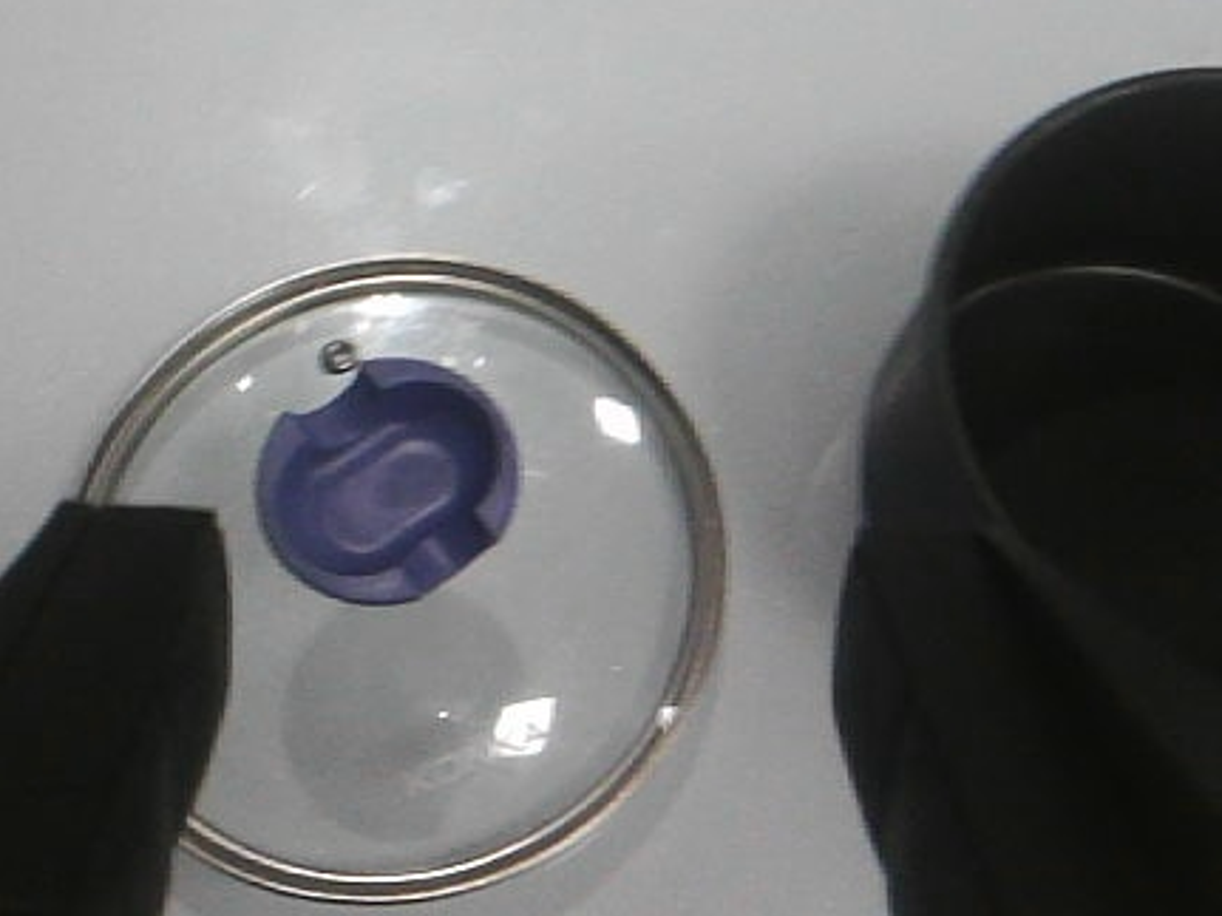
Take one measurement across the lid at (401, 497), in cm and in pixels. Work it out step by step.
True span ≈ 17.1 cm
Edge pixels: (336, 268), (508, 871)
Span in the image = √((508 - 336)² + (871 - 268)²) = 627 px
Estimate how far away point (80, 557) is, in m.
0.10
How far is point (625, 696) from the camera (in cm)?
35.4
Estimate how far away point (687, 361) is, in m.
0.40
